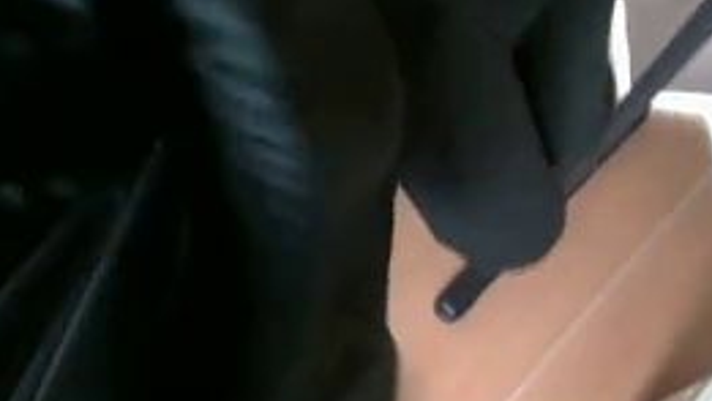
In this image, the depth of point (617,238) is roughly 117cm.
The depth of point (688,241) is 117cm.
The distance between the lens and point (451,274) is 116cm.
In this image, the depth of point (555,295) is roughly 115cm.
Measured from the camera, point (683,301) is 115cm away.
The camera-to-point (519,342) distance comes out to 114cm.
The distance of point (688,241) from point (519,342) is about 27cm.
